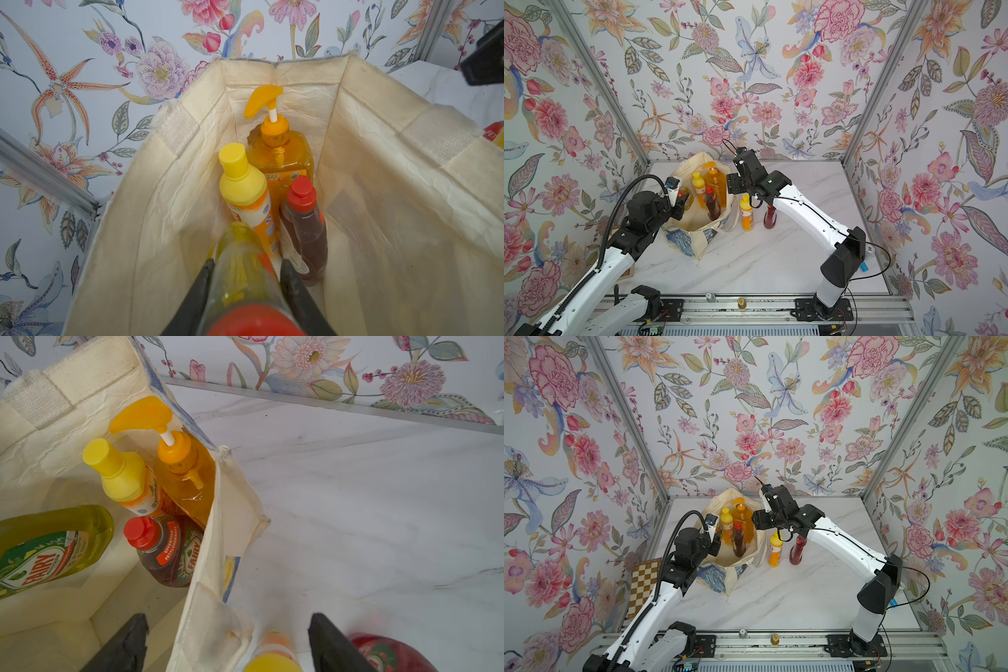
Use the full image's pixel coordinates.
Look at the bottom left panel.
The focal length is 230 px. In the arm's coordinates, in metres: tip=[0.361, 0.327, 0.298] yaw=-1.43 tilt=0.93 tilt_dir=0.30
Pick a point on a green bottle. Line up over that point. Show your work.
Green bottle: at (41, 551)
Spot straight below the gripper: (265, 619)
Gap right in the picture ~ -0.177 m
Gap up in the picture ~ 0.049 m
Picture right, in the arm's axes = (cos(yaw), sin(yaw)) = (cos(-1.43), sin(-1.43)) = (0.140, -0.990)
Picture up, in the arm's axes = (-sin(yaw), cos(yaw)) = (0.990, 0.140)
Move = gap right * picture right + gap up * picture up = -0.177 * (0.140, -0.990) + 0.049 * (0.990, 0.140) = (0.024, 0.182) m
Target = tip + move = (0.361, 0.327) + (0.024, 0.182) = (0.385, 0.509) m
Distance to move = sqrt(0.024**2 + 0.182**2) = 0.184 m
Lined up before the move (within 0.02 m)? 0.184 >= 0.02, so no
